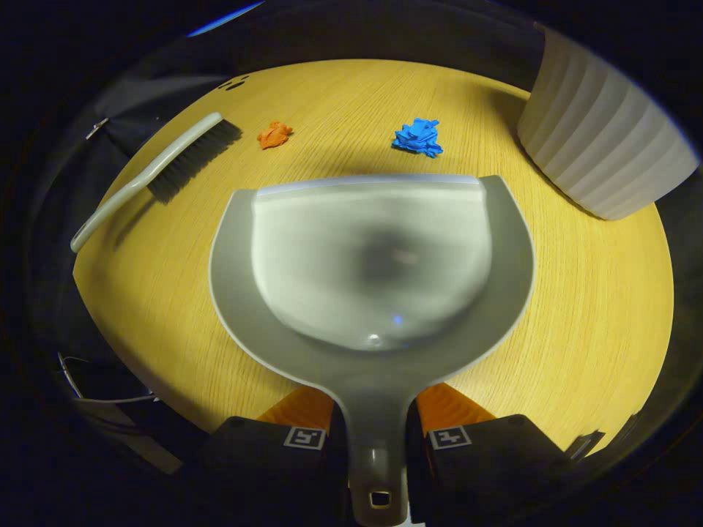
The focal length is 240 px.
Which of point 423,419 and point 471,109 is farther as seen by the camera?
point 471,109

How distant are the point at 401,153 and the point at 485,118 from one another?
15.8cm

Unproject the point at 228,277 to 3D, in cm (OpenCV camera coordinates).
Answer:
(-8.2, 1.0, 14.1)

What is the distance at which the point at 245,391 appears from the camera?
0.13m

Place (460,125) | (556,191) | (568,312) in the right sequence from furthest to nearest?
(460,125) → (556,191) → (568,312)

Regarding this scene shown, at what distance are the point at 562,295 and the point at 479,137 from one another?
20.4 centimetres

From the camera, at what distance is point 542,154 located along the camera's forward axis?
0.498 ft

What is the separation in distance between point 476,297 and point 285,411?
0.450ft

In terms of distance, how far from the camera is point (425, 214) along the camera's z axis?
0.522 feet

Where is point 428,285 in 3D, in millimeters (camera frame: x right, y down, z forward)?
(51, 17, 149)

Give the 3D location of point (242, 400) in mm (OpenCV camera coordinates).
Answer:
(-84, 113, 132)

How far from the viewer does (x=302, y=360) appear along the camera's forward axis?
0.411 feet

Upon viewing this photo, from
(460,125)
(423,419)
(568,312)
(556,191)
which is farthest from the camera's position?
(460,125)

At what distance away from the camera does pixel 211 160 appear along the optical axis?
223 mm

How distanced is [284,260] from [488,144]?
0.809 ft

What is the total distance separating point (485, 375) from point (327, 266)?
0.464ft

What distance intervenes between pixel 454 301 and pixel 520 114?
35.6cm

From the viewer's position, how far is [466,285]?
143 mm

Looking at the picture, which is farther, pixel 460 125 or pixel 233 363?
pixel 460 125

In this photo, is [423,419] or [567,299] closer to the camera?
[423,419]

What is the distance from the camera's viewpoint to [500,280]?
12.6 cm

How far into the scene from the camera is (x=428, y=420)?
7.5 cm

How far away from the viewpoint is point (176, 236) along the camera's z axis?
0.617 ft
